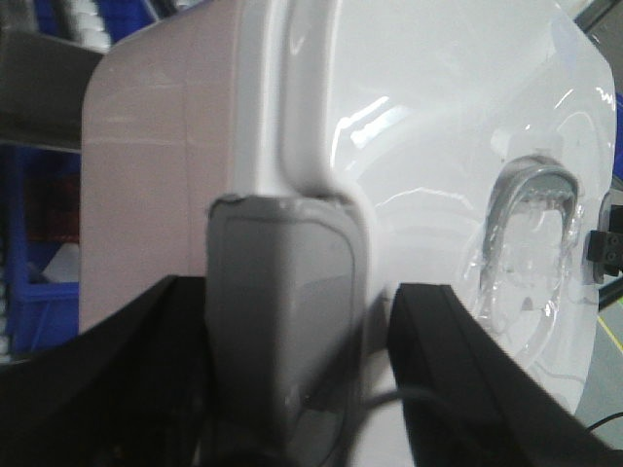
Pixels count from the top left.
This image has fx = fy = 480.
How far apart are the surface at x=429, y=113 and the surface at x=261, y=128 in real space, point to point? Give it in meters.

Looks like 0.048 m.

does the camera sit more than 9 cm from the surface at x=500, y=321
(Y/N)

Y.

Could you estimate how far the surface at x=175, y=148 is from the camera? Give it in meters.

Maybe 0.116 m.

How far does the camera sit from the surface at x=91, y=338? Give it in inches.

Around 3.2 in.

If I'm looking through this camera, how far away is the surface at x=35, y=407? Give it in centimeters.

About 6.1 cm from the camera.

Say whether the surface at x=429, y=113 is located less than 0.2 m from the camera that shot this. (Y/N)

Y.

